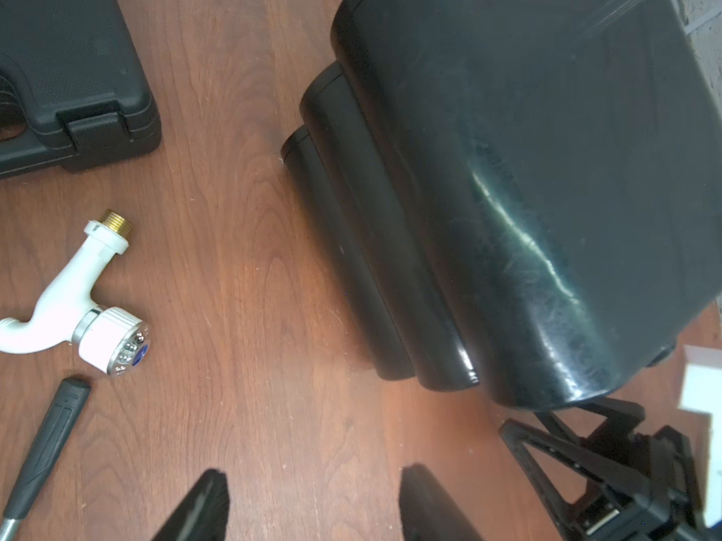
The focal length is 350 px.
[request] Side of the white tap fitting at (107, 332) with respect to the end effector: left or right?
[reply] left
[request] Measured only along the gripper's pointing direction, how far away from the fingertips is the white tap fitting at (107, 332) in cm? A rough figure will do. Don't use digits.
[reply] twelve centimetres
